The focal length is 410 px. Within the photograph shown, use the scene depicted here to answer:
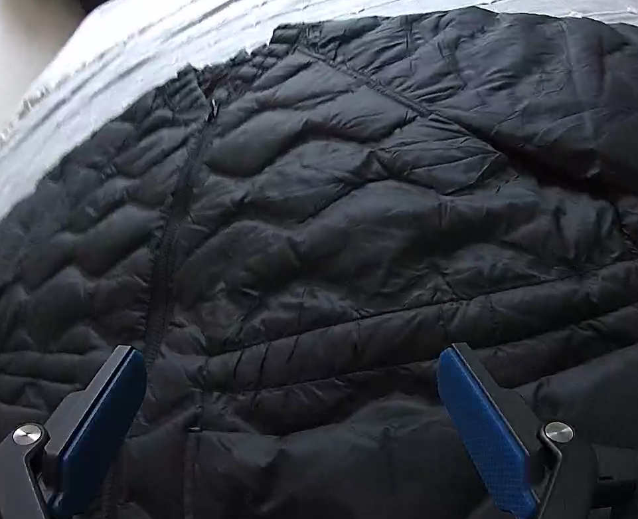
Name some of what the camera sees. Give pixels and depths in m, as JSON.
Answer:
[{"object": "black quilted jacket", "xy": [358, 250], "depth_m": 0.207}]

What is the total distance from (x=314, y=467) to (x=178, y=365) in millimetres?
97

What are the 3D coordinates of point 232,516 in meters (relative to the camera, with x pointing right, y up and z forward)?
(-0.035, -0.109, 0.147)

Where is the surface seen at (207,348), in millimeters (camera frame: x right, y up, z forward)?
(-58, -47, 208)

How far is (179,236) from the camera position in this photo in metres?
0.280

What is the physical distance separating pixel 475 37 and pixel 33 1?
7.496ft

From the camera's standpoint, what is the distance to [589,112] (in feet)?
0.638

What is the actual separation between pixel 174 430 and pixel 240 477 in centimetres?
4.3

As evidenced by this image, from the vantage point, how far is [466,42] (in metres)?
0.292

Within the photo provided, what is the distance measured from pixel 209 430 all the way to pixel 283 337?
0.184 ft

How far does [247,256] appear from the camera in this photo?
0.777ft

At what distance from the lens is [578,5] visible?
0.309 m

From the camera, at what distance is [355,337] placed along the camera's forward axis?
6.97 inches

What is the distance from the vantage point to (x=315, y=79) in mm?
342

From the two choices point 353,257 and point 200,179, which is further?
point 200,179

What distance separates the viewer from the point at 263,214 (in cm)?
25.7

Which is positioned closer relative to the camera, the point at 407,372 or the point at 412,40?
the point at 407,372
